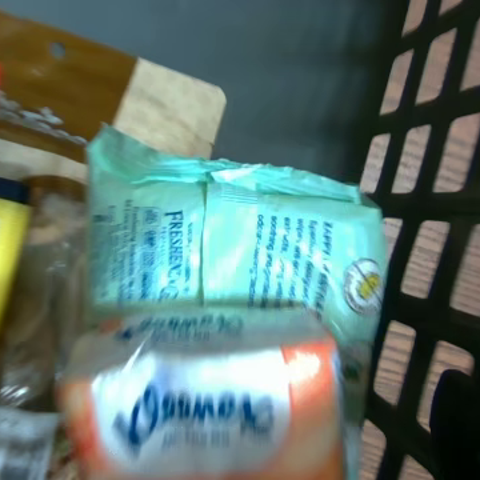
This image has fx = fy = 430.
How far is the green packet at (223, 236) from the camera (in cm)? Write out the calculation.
True span ≈ 7.1 cm
Opposite edges: (91, 220), (384, 257)
Span in pixels = √((384 - 91)² + (257 - 220)²) = 295 px
Depth = focal length · true span / span in pixels = 430 · 7.1 / 295 = 10.3 cm
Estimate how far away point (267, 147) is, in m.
0.21
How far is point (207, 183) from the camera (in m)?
0.10
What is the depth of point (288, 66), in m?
0.20
